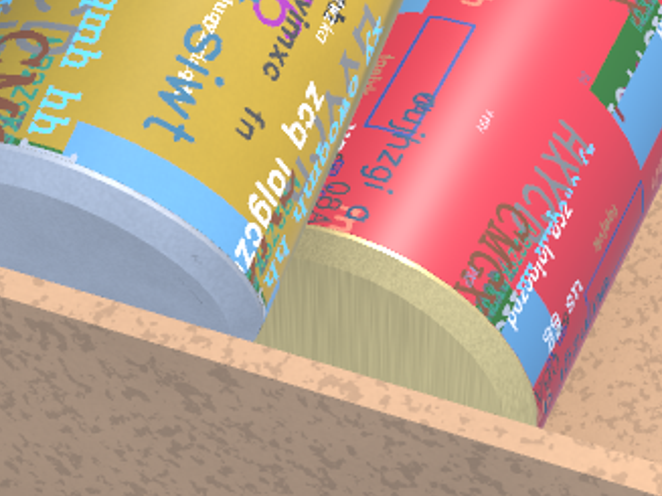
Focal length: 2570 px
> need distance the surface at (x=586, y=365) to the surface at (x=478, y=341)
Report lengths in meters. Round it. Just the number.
0.07
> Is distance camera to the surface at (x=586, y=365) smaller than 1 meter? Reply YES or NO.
YES
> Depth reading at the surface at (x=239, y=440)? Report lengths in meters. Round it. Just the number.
0.33
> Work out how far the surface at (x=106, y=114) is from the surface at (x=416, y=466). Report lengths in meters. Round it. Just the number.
0.11
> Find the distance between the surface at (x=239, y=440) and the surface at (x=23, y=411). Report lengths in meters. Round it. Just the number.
0.03
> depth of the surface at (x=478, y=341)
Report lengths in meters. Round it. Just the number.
0.46
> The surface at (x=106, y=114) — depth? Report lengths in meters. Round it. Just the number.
0.41
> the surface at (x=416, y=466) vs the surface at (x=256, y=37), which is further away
surface at (x=256, y=37)
